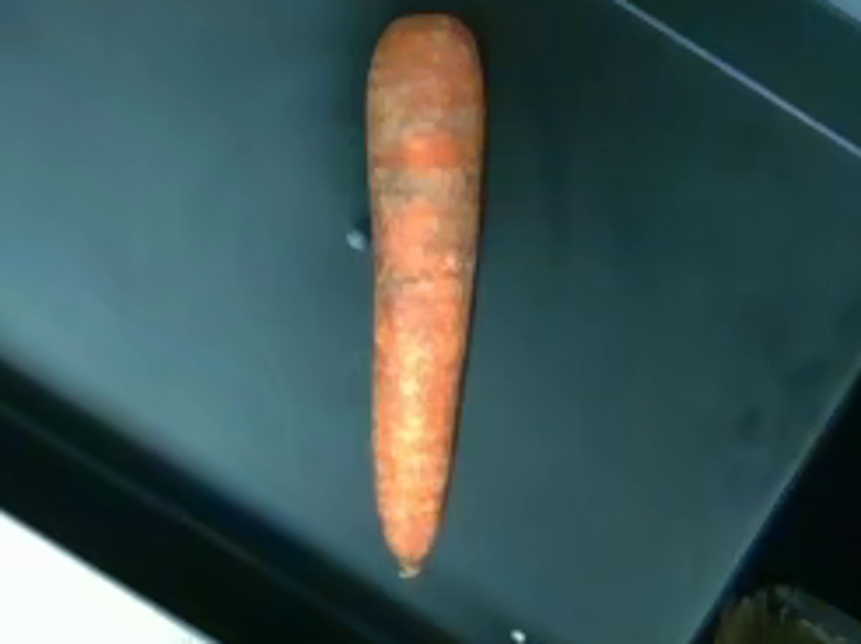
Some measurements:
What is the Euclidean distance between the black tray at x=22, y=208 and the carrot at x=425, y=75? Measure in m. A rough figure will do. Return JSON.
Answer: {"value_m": 0.10}
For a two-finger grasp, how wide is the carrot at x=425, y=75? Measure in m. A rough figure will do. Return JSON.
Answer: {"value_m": 0.02}
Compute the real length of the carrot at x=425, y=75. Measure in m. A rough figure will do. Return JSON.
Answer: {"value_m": 0.13}
